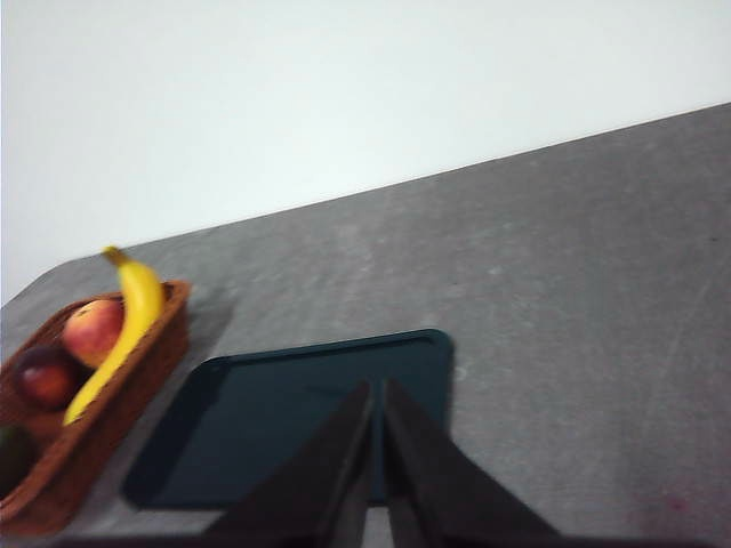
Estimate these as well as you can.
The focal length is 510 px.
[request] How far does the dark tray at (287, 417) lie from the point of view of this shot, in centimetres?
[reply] 43.4 centimetres
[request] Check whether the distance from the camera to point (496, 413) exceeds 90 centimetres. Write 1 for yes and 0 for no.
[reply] 0
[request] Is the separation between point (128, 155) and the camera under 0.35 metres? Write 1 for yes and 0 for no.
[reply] 0
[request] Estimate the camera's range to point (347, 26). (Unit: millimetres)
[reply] 665 millimetres
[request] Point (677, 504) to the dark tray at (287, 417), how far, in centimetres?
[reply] 28.4 centimetres
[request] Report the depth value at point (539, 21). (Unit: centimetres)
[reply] 62.6 centimetres
